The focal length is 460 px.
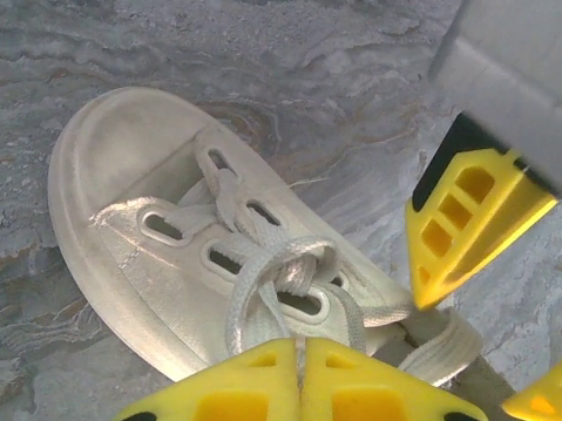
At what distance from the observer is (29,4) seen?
26.9 centimetres

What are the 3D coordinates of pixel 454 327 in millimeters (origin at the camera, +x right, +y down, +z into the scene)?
(63, 42, 166)

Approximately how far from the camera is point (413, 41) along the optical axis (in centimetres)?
34.8

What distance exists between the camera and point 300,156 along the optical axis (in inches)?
10.99

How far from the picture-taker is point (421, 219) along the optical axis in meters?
0.151

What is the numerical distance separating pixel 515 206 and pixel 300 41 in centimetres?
22.2

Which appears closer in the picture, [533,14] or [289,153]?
[533,14]

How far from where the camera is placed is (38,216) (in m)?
0.224

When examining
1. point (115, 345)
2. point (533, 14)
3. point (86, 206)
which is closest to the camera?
point (533, 14)

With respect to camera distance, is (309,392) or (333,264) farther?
(333,264)

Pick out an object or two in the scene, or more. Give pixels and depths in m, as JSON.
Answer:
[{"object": "shoe", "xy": [135, 205], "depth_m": 0.186}]

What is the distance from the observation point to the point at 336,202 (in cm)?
27.3

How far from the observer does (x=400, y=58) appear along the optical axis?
33.7cm

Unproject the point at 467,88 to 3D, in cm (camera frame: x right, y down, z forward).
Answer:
(3.1, -2.0, 7.5)

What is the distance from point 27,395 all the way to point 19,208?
8.6 centimetres

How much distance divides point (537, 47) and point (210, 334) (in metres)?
0.148

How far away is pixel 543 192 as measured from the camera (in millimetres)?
144
